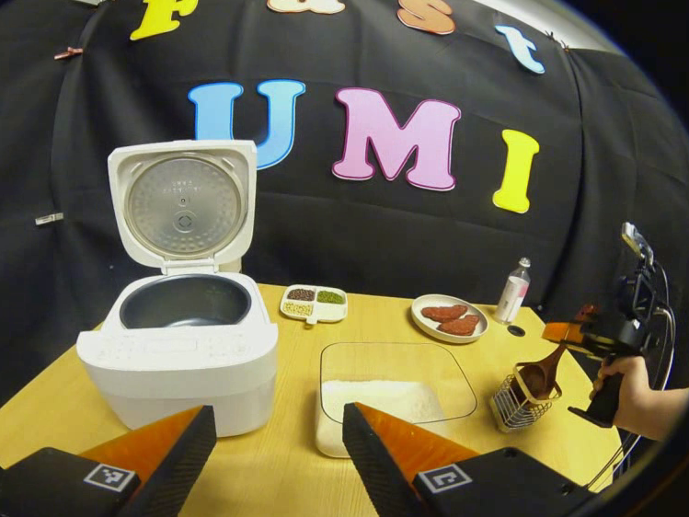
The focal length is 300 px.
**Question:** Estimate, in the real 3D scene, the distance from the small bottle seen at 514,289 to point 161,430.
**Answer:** Measured in 3D, the distance from the small bottle seen at 514,289 to point 161,430 is 77.8 cm.

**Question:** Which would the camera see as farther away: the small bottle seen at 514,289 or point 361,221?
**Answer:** From the camera's viewpoint, the farther of the small bottle seen at 514,289 and point 361,221 is point 361,221.

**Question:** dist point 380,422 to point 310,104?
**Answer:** The 3D distance between point 380,422 and point 310,104 comes to 79.9 cm.

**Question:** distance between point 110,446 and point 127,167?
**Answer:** The actual distance between point 110,446 and point 127,167 is close to 43.6 cm.

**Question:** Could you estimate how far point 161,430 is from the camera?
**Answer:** The scene depth at point 161,430 is 9.1 cm.

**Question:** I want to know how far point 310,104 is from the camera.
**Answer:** The distance from the camera to point 310,104 is 68.7 cm.

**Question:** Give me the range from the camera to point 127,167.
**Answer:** Along the camera's viewing axis, point 127,167 is 33.6 cm out.

